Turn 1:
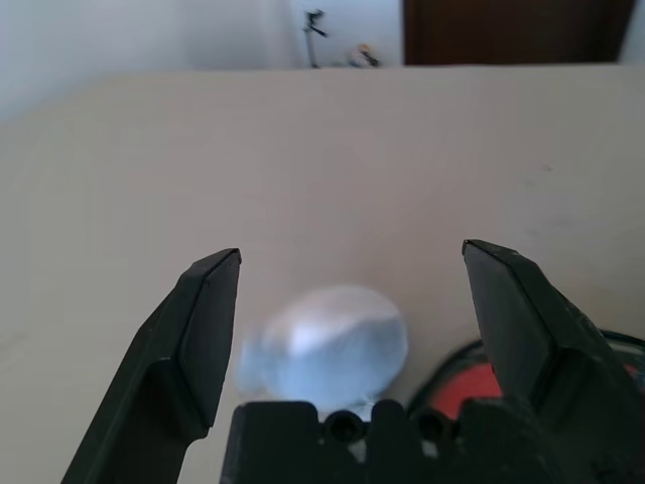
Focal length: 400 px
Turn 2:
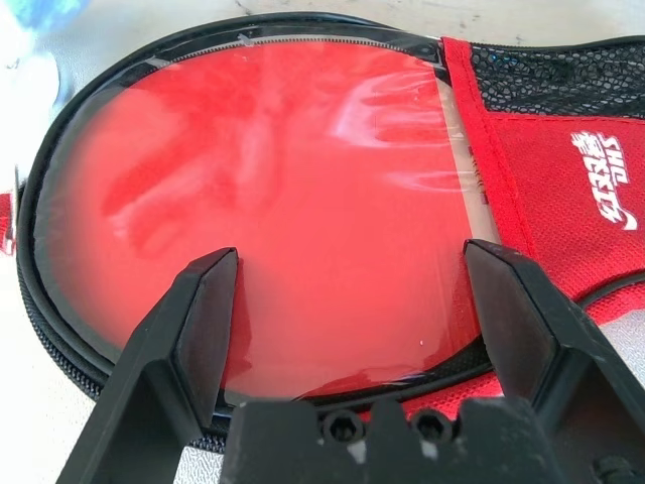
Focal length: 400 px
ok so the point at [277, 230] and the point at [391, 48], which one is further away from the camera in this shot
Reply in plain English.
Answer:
Farther: the point at [391, 48]
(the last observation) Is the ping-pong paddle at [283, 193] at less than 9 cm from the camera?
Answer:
Nope
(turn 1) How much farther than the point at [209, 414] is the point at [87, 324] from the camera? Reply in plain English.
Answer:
Roughly 22.8 cm farther from the camera.
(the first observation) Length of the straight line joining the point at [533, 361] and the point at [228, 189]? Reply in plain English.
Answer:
It's about 40.3 cm.
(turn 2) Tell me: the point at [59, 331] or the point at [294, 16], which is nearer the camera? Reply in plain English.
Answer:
The point at [59, 331] is closest.
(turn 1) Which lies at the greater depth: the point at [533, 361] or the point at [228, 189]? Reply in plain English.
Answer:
The point at [228, 189] is farther.
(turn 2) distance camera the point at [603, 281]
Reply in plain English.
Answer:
12.1 cm from the camera.
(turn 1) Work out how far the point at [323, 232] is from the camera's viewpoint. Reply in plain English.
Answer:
It's roughly 37.0 cm from the lens.
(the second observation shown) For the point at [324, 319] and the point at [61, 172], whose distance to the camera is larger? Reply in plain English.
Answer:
Farther: the point at [61, 172]
